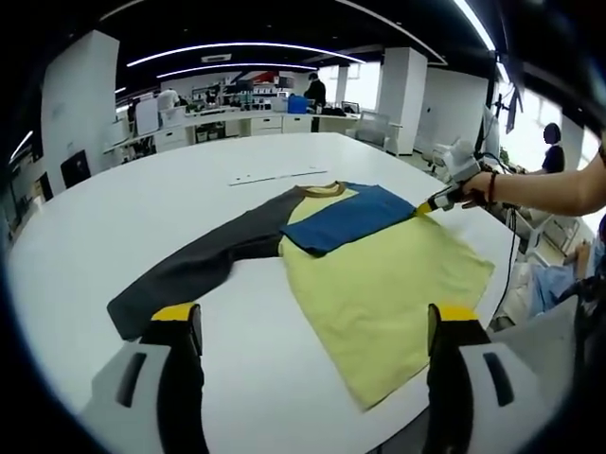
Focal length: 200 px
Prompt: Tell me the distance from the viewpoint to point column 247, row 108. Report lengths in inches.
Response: 186.4 in

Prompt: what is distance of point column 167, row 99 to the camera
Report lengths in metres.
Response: 2.272 m

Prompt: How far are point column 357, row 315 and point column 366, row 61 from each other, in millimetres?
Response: 6324 mm

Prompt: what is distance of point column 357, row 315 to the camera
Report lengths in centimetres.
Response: 22.1 cm

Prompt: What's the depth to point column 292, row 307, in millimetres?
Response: 229 mm

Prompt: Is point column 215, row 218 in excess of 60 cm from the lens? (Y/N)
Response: N

